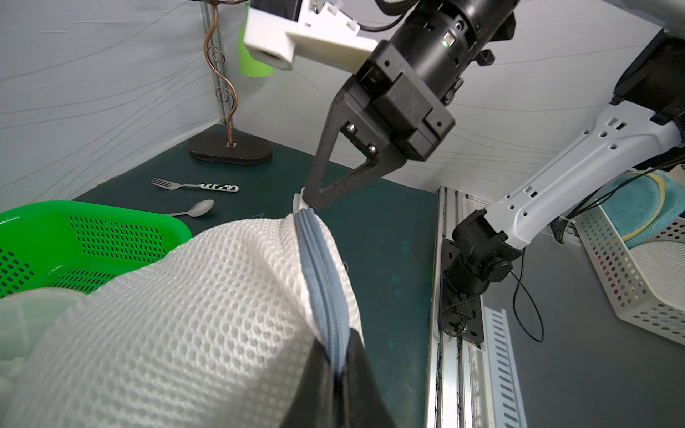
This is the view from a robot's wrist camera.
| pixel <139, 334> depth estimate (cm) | 8.6 |
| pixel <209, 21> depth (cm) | 64.7 |
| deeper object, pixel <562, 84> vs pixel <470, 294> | pixel <562, 84> |
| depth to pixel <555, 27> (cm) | 44.6 |
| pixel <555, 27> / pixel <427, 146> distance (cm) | 52.9 |
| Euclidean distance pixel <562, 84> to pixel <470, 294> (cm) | 44.5 |
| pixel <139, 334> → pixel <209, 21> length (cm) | 80.8 |
